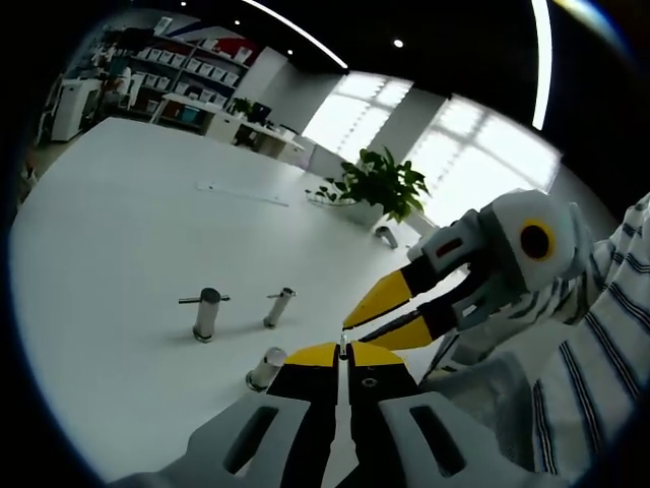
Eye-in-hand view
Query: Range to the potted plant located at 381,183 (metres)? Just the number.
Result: 0.89
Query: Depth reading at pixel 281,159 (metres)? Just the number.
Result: 3.11
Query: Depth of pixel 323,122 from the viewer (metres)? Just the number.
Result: 3.77
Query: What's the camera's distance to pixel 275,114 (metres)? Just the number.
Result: 4.77
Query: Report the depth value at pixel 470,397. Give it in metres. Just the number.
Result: 0.22
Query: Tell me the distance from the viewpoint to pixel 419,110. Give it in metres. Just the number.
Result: 2.48
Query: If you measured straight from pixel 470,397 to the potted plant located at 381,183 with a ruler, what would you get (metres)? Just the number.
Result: 0.84
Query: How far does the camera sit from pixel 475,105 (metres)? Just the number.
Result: 2.01
